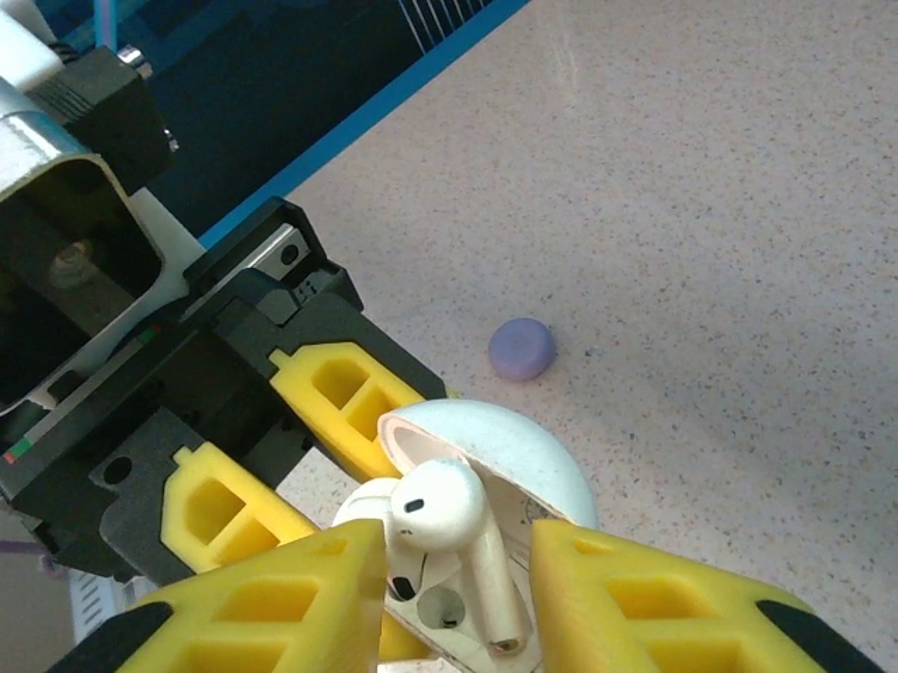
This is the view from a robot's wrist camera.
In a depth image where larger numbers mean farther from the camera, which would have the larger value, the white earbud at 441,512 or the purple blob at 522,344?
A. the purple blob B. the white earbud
A.
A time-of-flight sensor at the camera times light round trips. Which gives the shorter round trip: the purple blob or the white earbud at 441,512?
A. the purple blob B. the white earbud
B.
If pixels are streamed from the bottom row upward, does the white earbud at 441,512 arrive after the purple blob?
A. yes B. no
B.
